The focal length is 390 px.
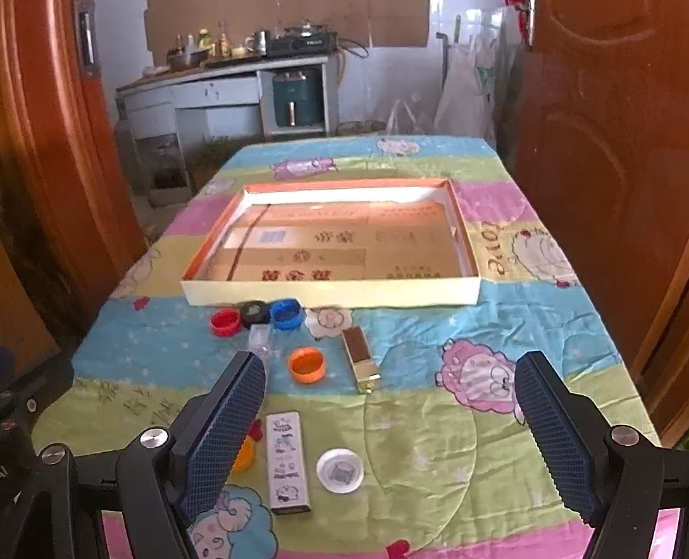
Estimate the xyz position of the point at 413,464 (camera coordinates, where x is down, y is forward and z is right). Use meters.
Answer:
(0.126, 0.241, 0.043)

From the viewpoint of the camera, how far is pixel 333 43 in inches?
66.52

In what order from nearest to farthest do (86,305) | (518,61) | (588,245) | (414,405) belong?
(414,405), (86,305), (588,245), (518,61)

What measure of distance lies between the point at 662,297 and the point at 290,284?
597mm

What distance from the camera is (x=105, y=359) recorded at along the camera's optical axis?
335 mm

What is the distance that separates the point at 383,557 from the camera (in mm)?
192

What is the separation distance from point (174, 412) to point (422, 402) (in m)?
0.20

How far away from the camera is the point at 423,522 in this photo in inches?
8.13

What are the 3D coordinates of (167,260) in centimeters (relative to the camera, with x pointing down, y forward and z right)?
(-2.1, 46.7, -22.8)

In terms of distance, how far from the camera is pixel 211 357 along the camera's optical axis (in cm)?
33.8

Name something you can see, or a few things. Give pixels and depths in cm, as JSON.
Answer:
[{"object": "shallow cardboard tray", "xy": [331, 294], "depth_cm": 36.7}, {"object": "patterned flat case", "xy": [288, 458], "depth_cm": 24.5}, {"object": "small gold box", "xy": [360, 360], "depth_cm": 30.1}, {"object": "kitchen counter", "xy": [223, 85], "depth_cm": 168.0}, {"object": "white cap", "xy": [340, 471], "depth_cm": 24.2}, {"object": "orange cap", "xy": [307, 363], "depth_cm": 31.9}]

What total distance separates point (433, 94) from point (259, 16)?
1154 millimetres

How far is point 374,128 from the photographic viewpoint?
205.0 cm

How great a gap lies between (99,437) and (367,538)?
230 millimetres

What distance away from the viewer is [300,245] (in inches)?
17.96

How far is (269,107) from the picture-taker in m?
1.82

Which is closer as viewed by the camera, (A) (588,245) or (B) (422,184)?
(B) (422,184)

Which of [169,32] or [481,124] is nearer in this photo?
[481,124]
